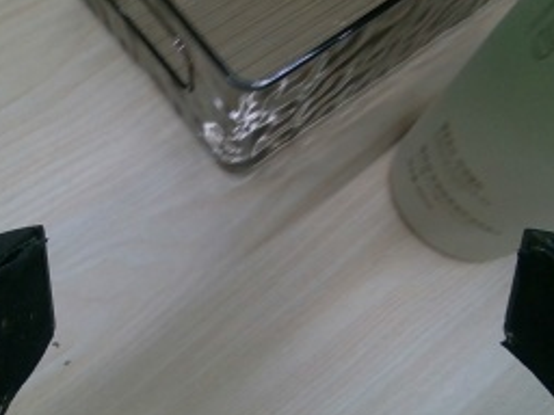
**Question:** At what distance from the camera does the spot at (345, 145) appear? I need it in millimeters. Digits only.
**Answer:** 249

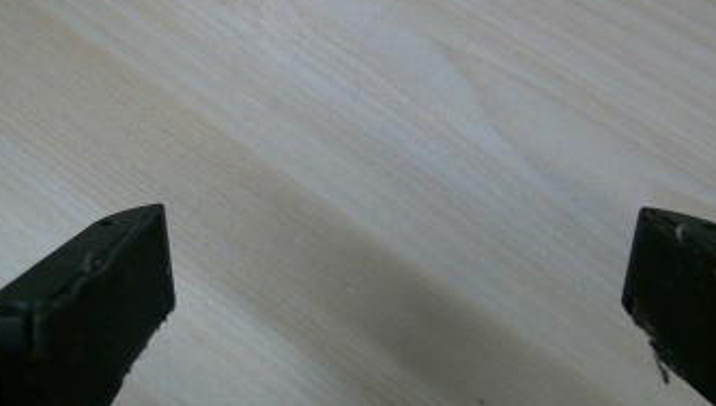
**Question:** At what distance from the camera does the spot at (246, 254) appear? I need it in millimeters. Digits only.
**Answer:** 152

